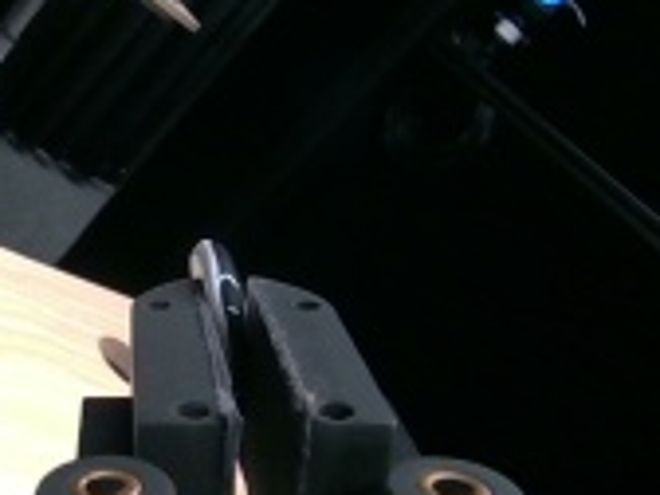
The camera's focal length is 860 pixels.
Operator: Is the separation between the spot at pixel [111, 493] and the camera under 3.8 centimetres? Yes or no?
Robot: No.
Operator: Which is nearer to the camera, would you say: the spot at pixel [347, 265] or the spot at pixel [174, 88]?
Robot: The spot at pixel [347, 265].
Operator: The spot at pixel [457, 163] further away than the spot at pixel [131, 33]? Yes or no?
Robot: No.
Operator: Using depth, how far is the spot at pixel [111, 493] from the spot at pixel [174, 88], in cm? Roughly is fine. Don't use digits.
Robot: Two hundred seventy-two centimetres.
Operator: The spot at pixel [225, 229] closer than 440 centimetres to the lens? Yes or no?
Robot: Yes.
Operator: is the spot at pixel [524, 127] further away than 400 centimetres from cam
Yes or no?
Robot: No.
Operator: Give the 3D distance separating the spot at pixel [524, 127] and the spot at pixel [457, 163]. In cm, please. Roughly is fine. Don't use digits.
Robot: Fifteen centimetres.
